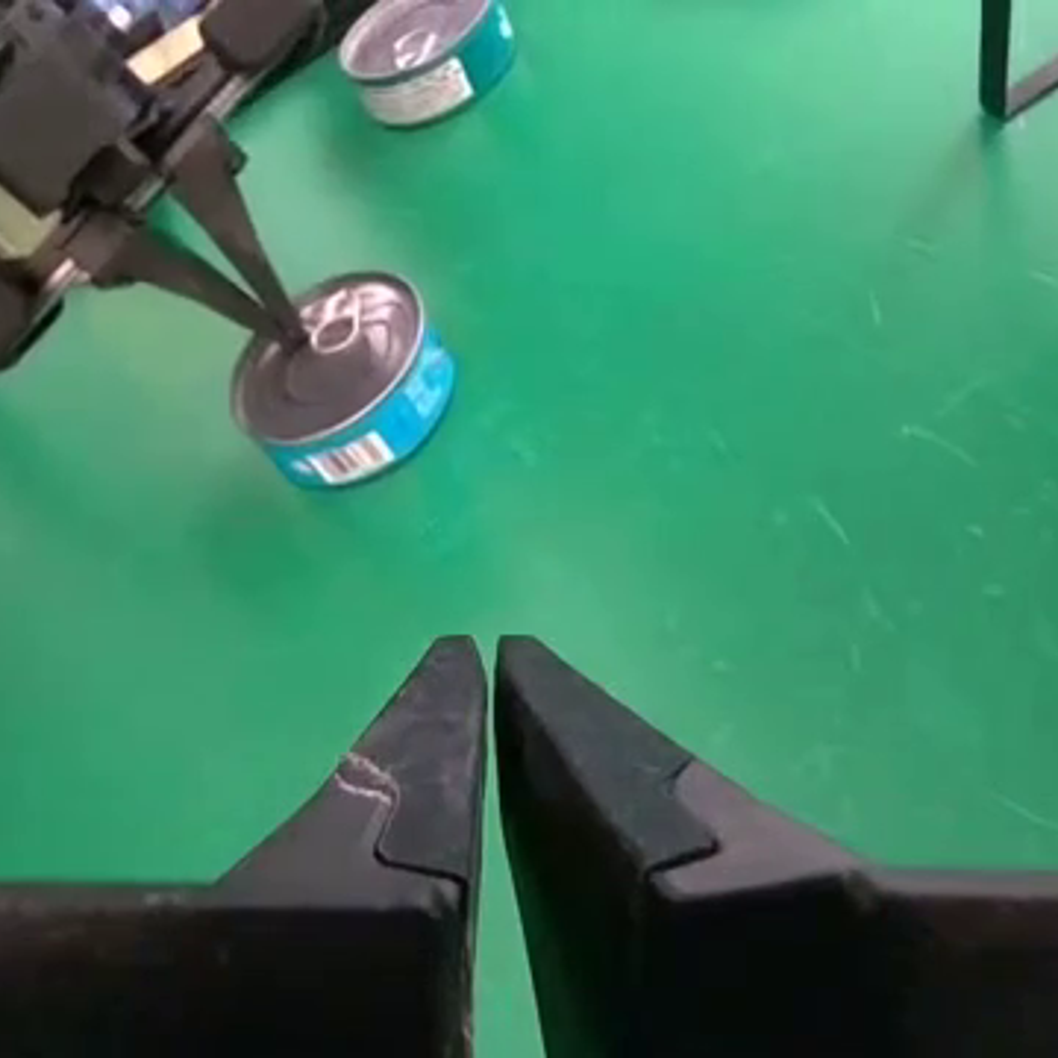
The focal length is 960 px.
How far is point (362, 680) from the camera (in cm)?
31.9
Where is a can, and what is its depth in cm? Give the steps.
Location: (342, 398)
Endpoints: (248, 434), (434, 333)
Span in the image = sqrt((434 - 248)**2 + (434 - 333)**2) = 212 px
Actual span ~ 8.0 cm
Depth = focal length * actual span / span in the image = 960 * 8.0 / 212 = 36.2 cm
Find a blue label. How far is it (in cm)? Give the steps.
Location: (395, 427)
Endpoints: (291, 478), (454, 368)
Span in the image = sqrt((454 - 291)**2 + (478 - 368)**2) = 197 px
Actual span ~ 7.5 cm
Depth = focal length * actual span / span in the image = 960 * 7.5 / 197 = 36.5 cm
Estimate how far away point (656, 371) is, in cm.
33.4
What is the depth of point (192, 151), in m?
0.340
